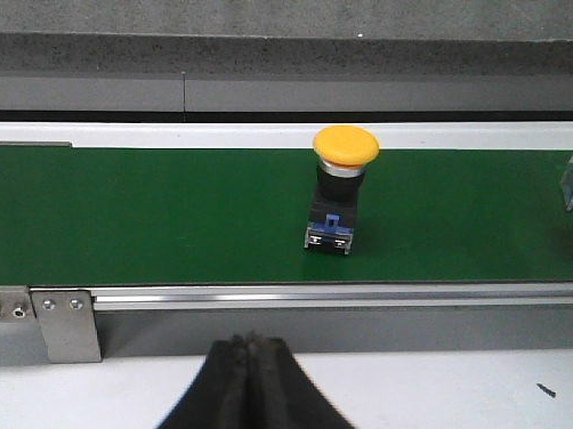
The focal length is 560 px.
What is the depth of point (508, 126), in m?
0.63
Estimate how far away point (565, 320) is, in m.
0.42
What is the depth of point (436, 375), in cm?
38.1
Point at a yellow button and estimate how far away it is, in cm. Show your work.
Position in the image: (343, 145)
Opposite edges: (314, 146), (378, 146)
Size in the image = 378 - 314 = 64 px
Actual size: about 3.8 cm
Distance from the camera = focal length * actual size / size in the image = 560 * 3.8 / 64 = 33.2 cm
